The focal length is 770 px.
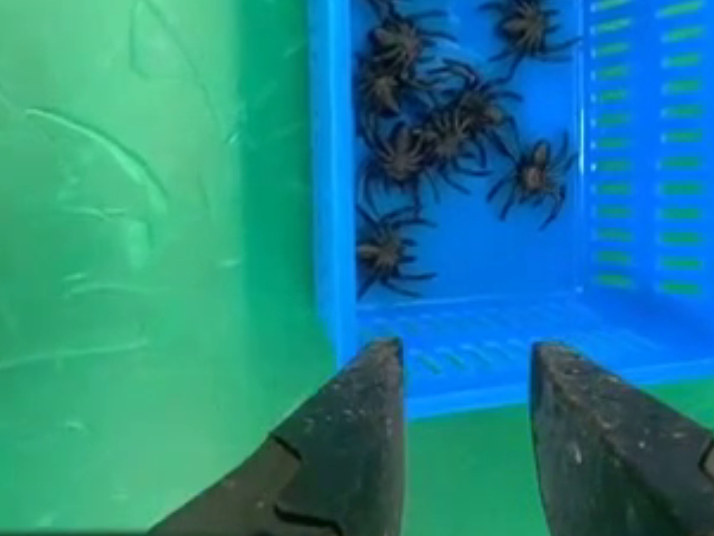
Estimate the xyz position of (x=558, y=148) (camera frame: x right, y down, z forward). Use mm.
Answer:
(63, -37, 234)

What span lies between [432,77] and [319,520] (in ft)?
0.568

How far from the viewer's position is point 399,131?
21.1cm

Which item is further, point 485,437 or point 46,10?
point 485,437

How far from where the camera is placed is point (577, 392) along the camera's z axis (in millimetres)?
86

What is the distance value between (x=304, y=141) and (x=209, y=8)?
0.139 ft

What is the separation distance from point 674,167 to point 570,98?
42 millimetres

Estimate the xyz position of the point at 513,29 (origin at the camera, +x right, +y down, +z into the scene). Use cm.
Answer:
(4.7, -7.1, 22.3)

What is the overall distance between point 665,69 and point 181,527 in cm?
19.3

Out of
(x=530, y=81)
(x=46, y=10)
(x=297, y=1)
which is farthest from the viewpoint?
(x=530, y=81)

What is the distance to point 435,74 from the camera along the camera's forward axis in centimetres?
21.6

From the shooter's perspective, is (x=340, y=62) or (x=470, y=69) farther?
(x=470, y=69)

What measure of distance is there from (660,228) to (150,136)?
141mm

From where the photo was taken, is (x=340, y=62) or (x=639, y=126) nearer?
(x=340, y=62)

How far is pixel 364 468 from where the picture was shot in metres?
0.069

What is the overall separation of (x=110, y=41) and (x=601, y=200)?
147 mm

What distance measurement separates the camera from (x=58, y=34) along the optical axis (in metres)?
0.189

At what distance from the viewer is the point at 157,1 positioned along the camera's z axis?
0.642 ft

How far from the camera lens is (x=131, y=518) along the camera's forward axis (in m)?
0.207

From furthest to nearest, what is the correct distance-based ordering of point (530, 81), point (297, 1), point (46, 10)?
point (530, 81) → point (297, 1) → point (46, 10)

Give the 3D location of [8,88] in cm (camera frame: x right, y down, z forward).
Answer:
(-8.3, -4.3, 18.6)

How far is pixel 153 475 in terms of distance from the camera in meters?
0.207

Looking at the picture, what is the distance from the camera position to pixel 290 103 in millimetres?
210
